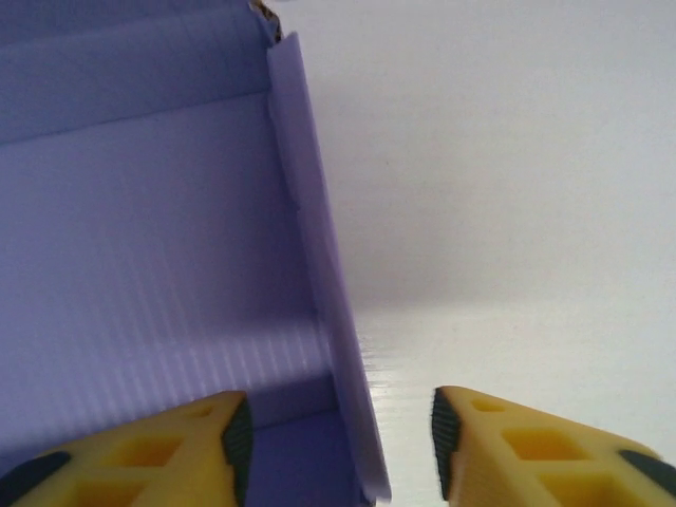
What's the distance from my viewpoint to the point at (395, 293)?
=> 12.8 cm
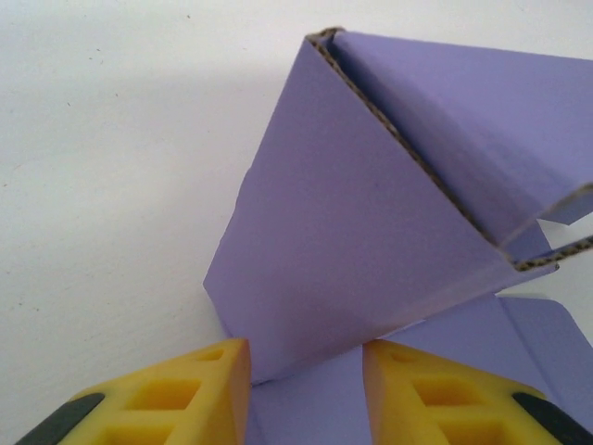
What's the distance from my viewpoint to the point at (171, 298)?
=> 13.6 cm
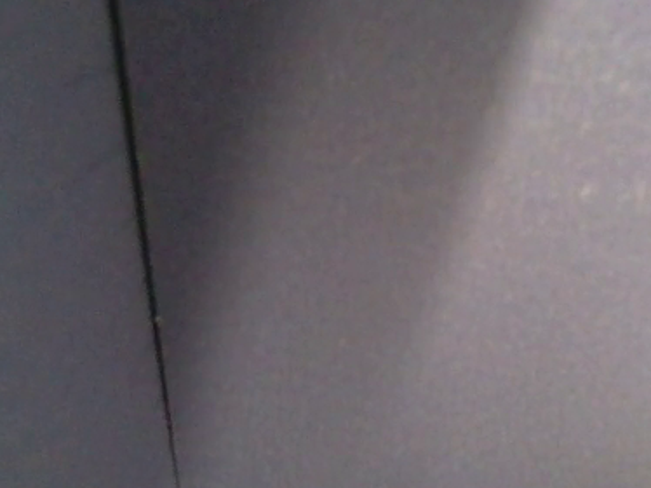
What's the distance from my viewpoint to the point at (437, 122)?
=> 4.0 cm
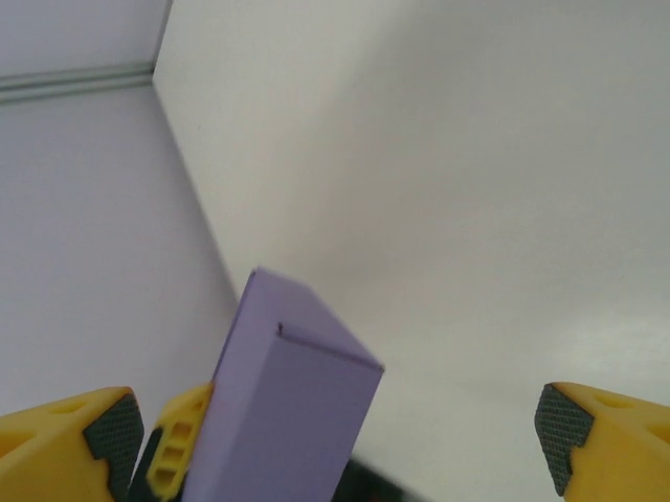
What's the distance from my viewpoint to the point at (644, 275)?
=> 20.6 cm
